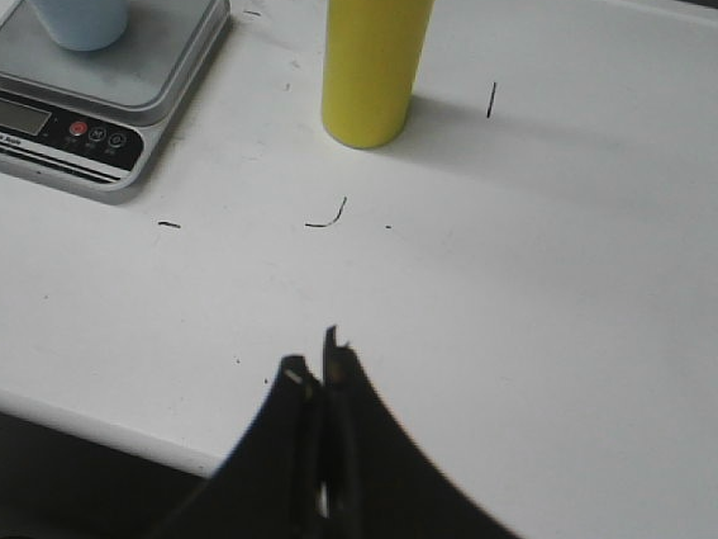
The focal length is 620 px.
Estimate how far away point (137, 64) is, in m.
0.44
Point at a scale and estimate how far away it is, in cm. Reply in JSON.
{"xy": [50, 114], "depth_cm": 43.6}
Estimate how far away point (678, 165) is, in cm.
46.3
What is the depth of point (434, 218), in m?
0.43
